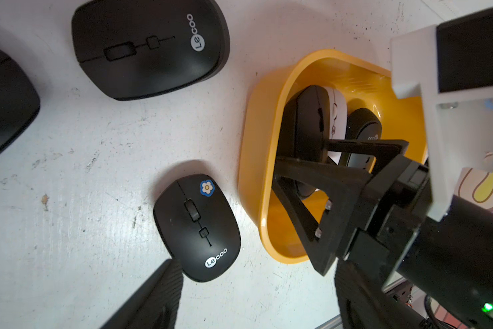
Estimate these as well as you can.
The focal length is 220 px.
Would lining up on the black mouse seen at (150, 36) mean heading right? Write 1 for yes and 0 for no.
0
Wrist camera view: which way, up or down, to aim the gripper at the black mouse seen at (150, 36)?
up
